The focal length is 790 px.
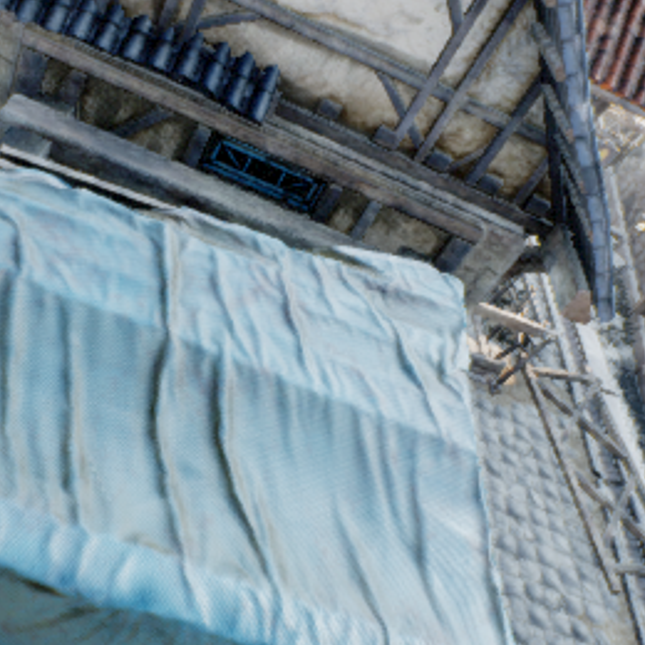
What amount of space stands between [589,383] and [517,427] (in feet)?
5.77

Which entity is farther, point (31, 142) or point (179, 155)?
point (179, 155)

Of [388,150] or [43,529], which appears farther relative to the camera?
[388,150]

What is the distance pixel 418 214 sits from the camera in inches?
223

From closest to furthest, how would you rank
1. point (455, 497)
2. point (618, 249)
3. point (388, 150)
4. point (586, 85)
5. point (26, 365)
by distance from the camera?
point (26, 365) → point (455, 497) → point (586, 85) → point (388, 150) → point (618, 249)

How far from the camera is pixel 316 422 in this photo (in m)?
4.09

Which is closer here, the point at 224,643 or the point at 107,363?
the point at 224,643

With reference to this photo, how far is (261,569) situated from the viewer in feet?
10.9

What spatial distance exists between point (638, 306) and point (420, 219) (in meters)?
16.7

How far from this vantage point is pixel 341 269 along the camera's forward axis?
5057mm

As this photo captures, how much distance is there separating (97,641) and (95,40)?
3.70m

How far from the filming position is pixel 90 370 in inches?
146

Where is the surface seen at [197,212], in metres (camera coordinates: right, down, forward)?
(-0.78, -0.68, 4.79)

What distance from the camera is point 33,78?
5.08 meters

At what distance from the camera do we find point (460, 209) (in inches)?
228

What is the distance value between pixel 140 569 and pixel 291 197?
325 centimetres

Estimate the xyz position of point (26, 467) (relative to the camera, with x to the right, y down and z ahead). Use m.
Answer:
(-1.22, 0.59, 3.19)

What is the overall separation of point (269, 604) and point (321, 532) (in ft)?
1.95

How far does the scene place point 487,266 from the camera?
599 centimetres

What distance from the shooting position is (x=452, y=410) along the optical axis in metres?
4.59

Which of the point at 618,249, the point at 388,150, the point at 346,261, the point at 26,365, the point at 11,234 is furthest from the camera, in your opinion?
the point at 618,249

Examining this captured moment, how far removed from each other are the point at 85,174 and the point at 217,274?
40.5 inches

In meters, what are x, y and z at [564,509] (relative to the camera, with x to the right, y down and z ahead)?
(2.74, 2.14, 9.50)
